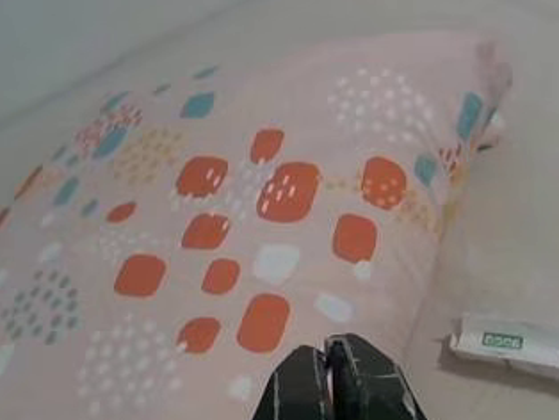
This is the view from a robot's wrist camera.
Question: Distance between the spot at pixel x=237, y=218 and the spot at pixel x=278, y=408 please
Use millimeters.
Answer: 340 millimeters.

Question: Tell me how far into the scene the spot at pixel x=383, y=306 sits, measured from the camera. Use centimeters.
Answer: 40.2 centimeters.

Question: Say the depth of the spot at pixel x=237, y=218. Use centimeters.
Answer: 42.3 centimeters.

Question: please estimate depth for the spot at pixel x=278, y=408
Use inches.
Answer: 3.3 inches.

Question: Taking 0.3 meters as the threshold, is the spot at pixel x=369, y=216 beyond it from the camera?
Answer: Yes.

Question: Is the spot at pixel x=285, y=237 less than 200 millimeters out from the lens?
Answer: No.

